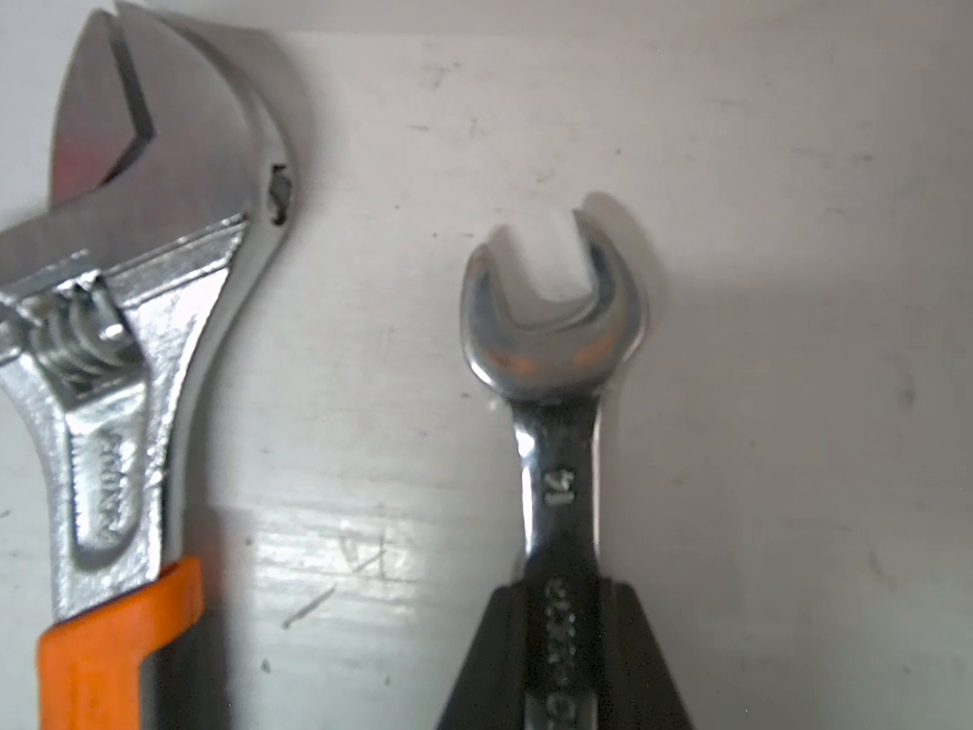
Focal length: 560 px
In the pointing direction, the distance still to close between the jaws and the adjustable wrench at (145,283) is 12 millimetres.
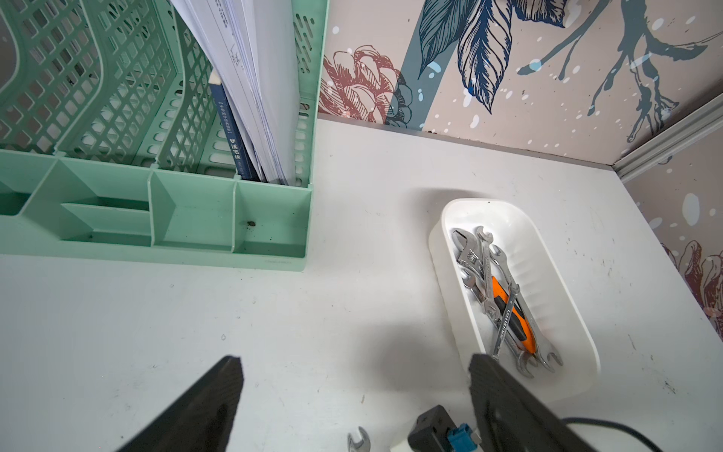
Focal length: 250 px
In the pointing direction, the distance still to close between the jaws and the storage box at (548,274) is 229 millimetres.
